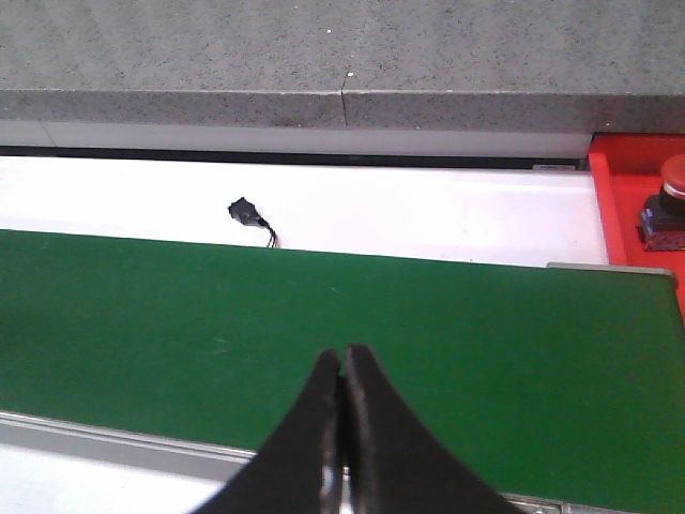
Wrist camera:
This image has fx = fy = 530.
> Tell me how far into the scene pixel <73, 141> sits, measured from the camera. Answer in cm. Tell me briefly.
Pixel <73, 141> appears at a camera distance of 61.1 centimetres.
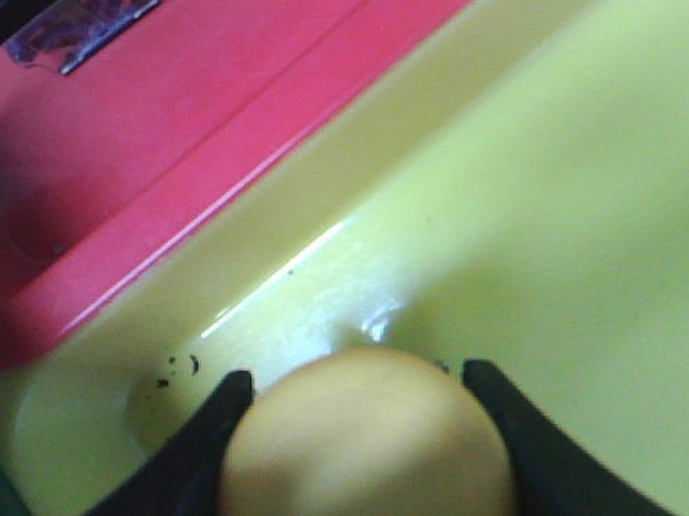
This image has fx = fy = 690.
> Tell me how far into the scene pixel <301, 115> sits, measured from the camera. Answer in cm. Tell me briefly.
Pixel <301, 115> appears at a camera distance of 13.7 centimetres.
